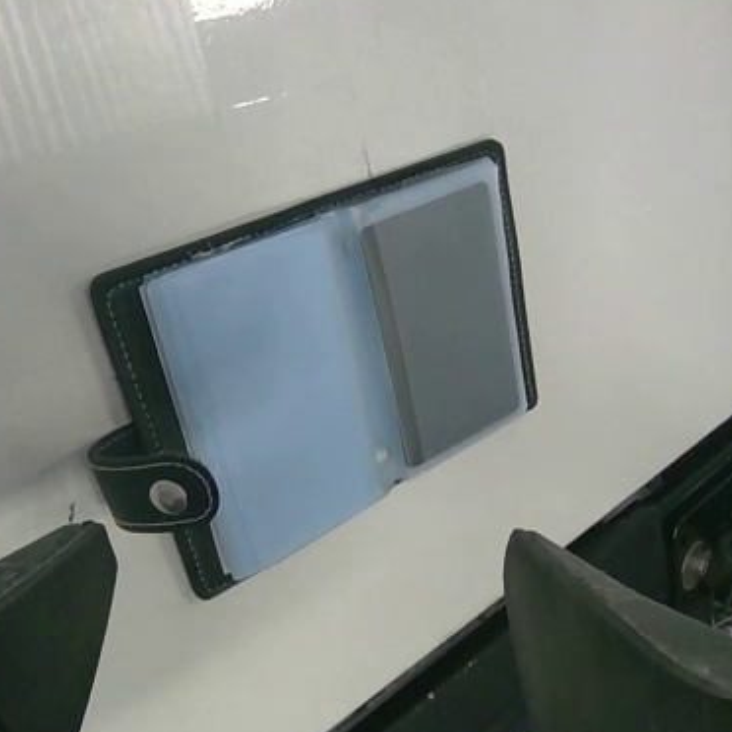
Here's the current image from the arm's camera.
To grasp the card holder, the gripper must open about 9.8 centimetres.
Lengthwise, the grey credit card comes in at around 8.5 centimetres.
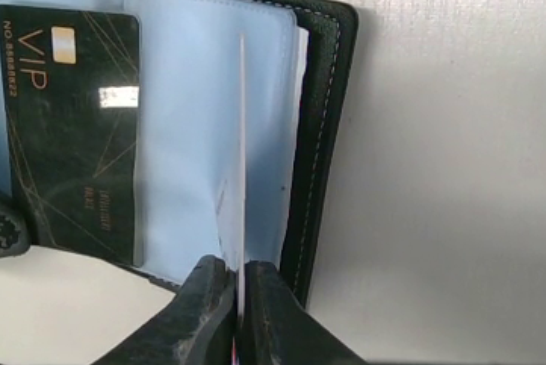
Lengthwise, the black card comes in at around 8.2 centimetres.
